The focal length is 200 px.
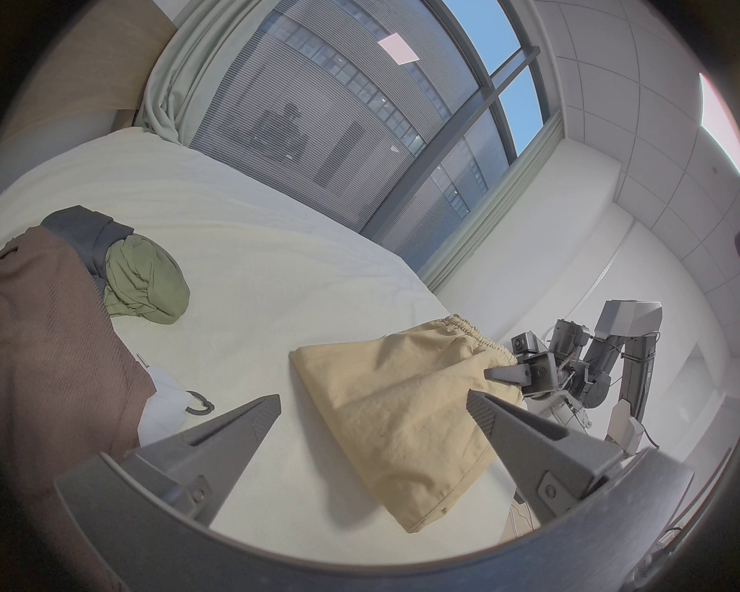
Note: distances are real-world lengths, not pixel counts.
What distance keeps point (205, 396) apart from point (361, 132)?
1421mm

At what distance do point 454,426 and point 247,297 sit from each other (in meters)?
0.327

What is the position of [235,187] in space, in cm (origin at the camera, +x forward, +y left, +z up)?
(57.6, 47.9, 39.3)

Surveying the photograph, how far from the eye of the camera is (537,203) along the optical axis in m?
1.650

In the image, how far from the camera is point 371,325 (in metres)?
0.478

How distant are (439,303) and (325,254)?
89.2cm

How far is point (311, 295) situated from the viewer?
0.410m

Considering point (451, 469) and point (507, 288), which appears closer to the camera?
point (451, 469)

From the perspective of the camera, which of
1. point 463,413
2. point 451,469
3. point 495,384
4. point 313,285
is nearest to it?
point 451,469

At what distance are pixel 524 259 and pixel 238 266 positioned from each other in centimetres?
238.5

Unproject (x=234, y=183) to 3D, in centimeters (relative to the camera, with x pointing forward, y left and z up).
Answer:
(59.8, 50.9, 43.0)

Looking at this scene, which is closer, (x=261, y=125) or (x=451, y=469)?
(x=451, y=469)

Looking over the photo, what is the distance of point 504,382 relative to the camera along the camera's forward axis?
201 mm

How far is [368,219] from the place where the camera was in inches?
59.95

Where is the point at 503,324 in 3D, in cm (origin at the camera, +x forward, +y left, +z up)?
(188.5, -143.0, -28.5)

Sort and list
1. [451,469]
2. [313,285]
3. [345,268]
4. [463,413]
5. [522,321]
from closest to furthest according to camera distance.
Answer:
[451,469] < [463,413] < [313,285] < [345,268] < [522,321]

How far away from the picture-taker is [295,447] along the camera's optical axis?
0.579ft

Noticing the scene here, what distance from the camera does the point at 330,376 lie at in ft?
0.743

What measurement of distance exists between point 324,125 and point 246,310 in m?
1.179

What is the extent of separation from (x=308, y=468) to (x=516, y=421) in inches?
8.29

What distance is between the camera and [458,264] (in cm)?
201.7

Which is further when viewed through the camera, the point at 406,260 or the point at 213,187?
the point at 406,260

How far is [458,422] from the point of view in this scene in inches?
6.32
